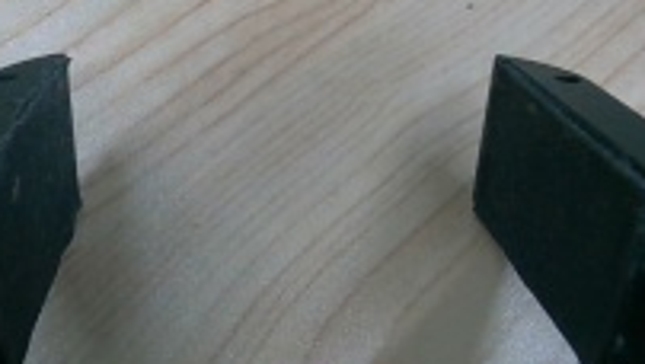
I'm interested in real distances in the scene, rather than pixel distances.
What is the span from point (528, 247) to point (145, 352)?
2.06 inches

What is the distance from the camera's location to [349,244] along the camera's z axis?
10.5 centimetres

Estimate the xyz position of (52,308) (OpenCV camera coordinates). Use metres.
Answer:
(-0.038, 0.018, 0.096)

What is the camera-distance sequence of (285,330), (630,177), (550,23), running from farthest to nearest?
(550,23), (285,330), (630,177)

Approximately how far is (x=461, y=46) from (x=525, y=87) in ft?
0.110

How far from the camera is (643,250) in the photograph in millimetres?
73

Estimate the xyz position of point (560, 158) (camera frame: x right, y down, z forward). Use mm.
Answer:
(27, -3, 83)

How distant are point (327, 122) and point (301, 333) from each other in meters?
0.033

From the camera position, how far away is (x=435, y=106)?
4.55 inches

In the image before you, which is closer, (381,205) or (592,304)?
(592,304)

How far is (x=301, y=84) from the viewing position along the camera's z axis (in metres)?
0.114

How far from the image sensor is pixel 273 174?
0.107 m

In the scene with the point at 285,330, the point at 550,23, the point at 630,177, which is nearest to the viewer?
the point at 630,177

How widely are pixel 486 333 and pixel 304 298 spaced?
0.026 metres

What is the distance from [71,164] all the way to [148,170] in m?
0.014

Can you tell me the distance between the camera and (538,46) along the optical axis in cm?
12.3

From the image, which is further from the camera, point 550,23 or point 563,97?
point 550,23

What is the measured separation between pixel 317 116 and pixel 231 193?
0.019 metres

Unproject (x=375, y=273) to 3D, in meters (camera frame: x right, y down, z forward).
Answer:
(0.007, 0.013, 0.104)

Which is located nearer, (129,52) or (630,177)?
(630,177)

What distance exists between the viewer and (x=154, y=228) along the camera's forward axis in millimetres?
102

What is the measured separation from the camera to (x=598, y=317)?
0.078m

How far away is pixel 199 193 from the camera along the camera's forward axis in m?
0.105
